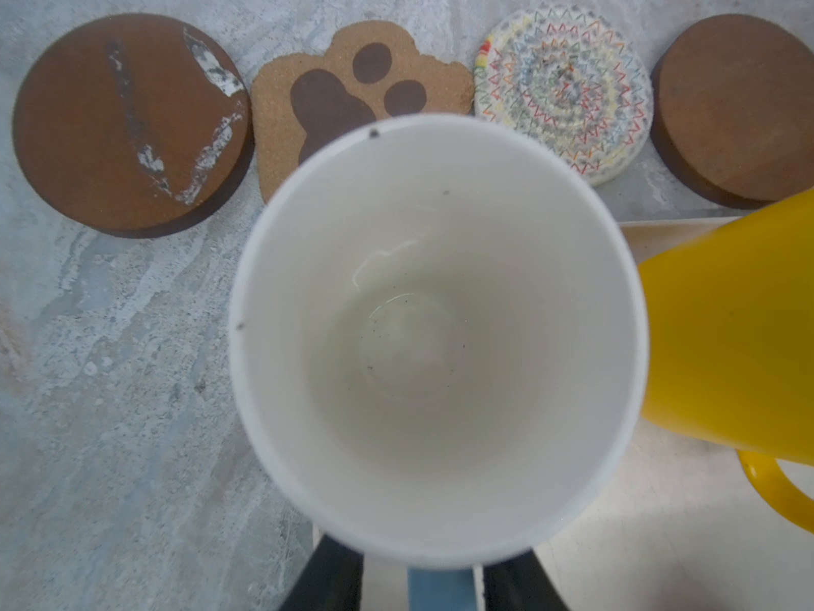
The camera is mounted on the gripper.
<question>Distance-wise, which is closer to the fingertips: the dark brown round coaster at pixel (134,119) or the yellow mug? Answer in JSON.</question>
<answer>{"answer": "yellow mug"}</answer>
